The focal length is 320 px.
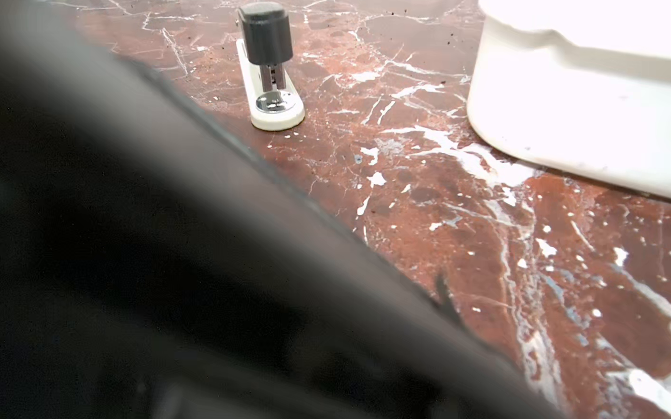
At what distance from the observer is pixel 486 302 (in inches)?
5.07

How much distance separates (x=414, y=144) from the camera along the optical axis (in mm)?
204

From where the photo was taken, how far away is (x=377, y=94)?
249mm

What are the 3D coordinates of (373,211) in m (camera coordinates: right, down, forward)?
(0.018, 0.001, 0.163)

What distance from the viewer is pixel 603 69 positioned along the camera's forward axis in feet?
0.462

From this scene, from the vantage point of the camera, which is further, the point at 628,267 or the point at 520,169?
the point at 520,169

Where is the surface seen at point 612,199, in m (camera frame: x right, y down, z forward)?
(0.135, -0.004, 0.171)

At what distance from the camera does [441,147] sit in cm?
20.2

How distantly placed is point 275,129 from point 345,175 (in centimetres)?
6.3

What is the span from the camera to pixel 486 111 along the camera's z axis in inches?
7.35

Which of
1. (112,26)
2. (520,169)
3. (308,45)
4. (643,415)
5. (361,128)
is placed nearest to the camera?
(643,415)

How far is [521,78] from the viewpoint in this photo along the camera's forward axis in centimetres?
16.1

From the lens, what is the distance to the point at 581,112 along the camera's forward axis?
0.508ft

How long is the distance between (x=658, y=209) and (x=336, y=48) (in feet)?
0.835

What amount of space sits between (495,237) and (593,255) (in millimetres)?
38

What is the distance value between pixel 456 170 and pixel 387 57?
15.3 cm

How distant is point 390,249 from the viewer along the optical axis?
0.146 m

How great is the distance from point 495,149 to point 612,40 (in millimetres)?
74

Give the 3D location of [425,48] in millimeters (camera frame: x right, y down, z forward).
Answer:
(80, -136, 309)

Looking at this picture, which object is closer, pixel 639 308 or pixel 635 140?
pixel 639 308

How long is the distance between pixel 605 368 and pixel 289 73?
0.261m

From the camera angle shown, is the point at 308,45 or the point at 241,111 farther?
the point at 308,45

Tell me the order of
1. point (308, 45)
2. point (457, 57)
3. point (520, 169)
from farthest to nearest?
point (308, 45), point (457, 57), point (520, 169)
